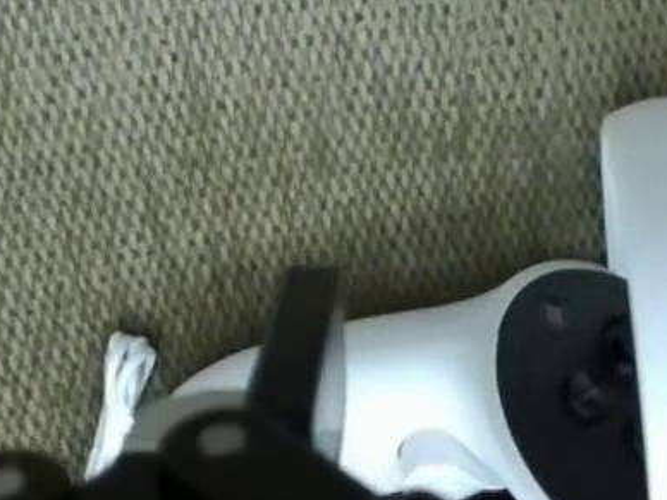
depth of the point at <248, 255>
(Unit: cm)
about 26.3 centimeters

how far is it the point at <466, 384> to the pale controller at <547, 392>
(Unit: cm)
about 1.5 centimeters

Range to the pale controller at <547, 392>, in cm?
about 23.9 centimeters

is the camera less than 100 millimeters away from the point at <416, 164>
no

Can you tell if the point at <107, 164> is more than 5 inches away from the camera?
yes

